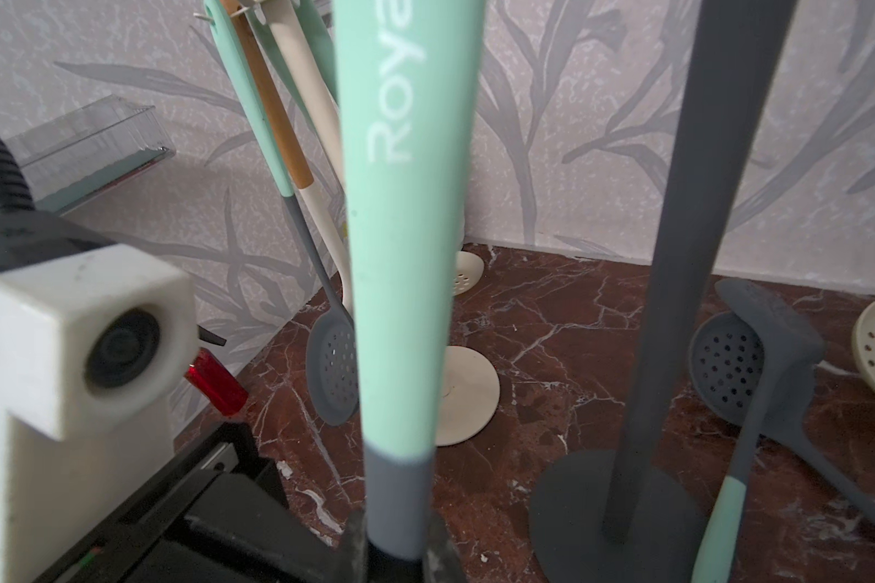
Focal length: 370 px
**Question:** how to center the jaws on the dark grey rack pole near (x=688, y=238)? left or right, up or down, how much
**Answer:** 10.3 centimeters to the right and 5.1 centimeters up.

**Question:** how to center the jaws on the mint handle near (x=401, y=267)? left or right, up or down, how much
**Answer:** 0.1 centimeters to the right and 7.1 centimeters up.

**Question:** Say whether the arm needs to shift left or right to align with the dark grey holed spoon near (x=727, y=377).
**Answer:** Right for the dark grey holed spoon near (x=727, y=377).

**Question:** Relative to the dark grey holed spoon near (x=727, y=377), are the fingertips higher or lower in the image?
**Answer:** In the image, the fingertips appear lower than the dark grey holed spoon near (x=727, y=377).

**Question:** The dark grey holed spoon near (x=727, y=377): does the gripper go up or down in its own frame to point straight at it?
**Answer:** Go down.

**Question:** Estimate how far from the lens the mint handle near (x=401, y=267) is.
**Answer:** Maybe 5.0 centimeters.

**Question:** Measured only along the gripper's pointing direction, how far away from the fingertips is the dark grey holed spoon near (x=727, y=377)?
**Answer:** Roughly 22.4 centimeters.

